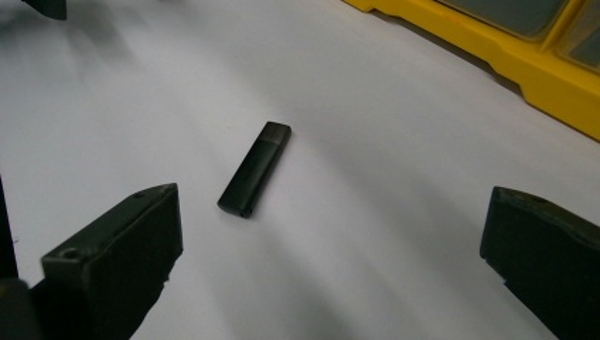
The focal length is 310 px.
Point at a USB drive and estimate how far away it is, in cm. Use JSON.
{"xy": [254, 169], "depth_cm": 16.8}
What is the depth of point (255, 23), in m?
0.268
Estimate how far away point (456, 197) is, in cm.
15.7
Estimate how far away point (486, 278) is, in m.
0.134
